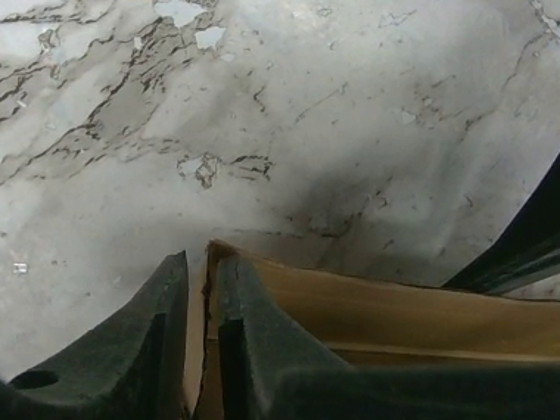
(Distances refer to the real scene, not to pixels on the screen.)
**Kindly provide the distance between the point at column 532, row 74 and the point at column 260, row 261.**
11.5 cm

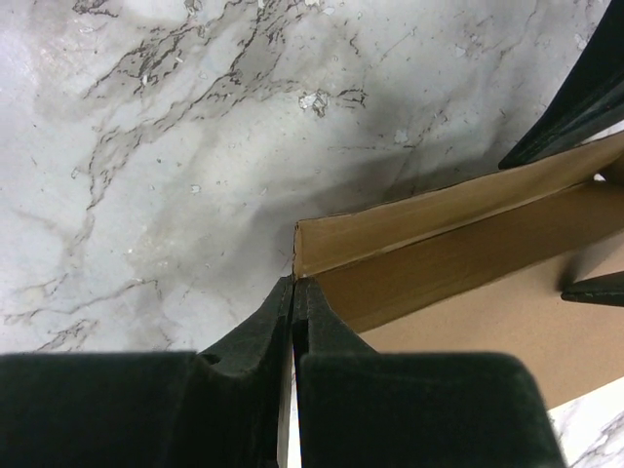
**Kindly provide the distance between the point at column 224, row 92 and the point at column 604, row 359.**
21.4 cm

